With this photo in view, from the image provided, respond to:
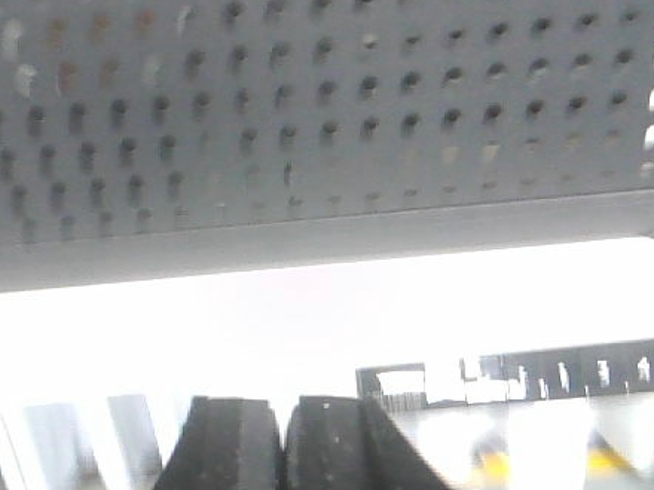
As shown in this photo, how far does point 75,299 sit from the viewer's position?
31.8 centimetres

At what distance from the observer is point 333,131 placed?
291mm

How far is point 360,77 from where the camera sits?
11.06 inches

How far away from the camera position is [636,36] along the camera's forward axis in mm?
281

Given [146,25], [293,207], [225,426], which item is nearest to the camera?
[225,426]

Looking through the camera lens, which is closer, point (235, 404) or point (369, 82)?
point (235, 404)

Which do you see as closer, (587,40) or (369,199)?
(587,40)

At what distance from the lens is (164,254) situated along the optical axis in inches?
12.34

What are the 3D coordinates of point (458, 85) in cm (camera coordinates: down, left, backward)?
(-6.1, -5.0, -28.5)

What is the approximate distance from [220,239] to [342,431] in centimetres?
22.1

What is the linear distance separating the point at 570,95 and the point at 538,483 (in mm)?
564

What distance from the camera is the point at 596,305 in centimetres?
31.1

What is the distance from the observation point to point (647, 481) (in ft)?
4.17

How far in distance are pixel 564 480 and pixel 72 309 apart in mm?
600

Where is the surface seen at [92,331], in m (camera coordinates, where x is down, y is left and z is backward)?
(0.037, 0.100, -0.311)

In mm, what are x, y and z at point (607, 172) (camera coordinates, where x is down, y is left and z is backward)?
(-29, -113, -308)

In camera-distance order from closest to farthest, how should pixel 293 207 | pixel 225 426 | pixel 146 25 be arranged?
1. pixel 225 426
2. pixel 146 25
3. pixel 293 207

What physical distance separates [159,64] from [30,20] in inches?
1.87

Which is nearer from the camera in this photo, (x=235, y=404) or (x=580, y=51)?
(x=235, y=404)

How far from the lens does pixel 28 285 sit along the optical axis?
1.035 feet

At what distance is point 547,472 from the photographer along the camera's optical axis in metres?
0.75

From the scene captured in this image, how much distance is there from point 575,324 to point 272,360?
4.95 inches

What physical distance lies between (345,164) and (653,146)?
12.2 centimetres
